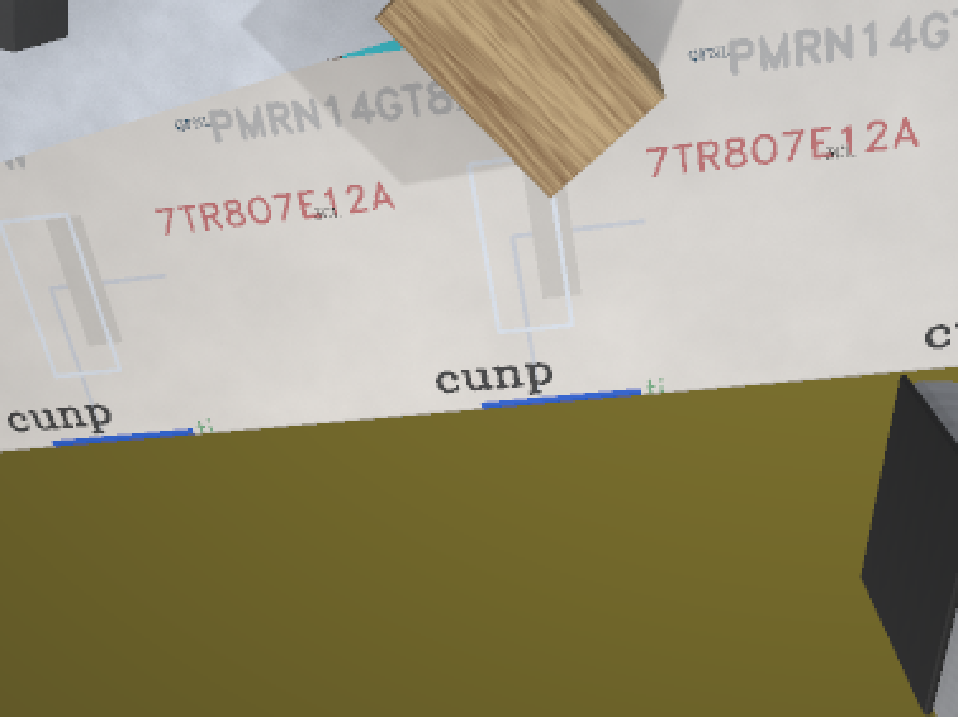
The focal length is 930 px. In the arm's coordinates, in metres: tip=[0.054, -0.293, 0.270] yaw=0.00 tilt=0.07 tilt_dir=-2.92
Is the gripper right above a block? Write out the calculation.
Block: pixel (523, 46)
Going straight down, the gripper lands at: (558, 35)
Gap right in the image ~ -0.012 m
Gap up in the image ~ -0.005 m
Image right, in the arm's axes = (cos(yaw), sin(yaw)) = (cos(0.00), sin(0.00)) = (1.000, 0.000)
Image up, in the arm's axes = (-sin(yaw), cos(yaw)) = (0.000, 1.000)
Move = gap right * image right + gap up * image up = -0.012 * (1.000, 0.000) + (-0.005) * (0.000, 1.000) = (-0.012, -0.005) m
New position = tip + move = (0.054, -0.293) + (-0.012, -0.005) = (0.042, -0.298) m
Length of the move = sqrt((-0.012)**2 + (-0.005)**2) = 0.013 m
Lined up (within 0.02 m)? 0.013 < 0.02, so yes
